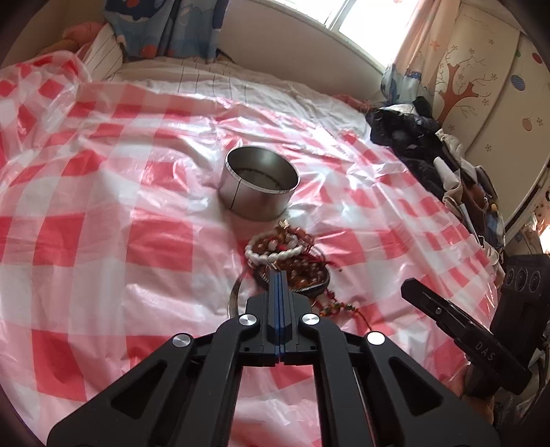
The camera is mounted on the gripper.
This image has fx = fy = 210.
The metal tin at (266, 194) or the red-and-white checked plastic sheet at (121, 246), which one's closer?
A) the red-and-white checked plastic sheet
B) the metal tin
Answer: A) the red-and-white checked plastic sheet
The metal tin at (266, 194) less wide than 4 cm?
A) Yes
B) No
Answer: B) No
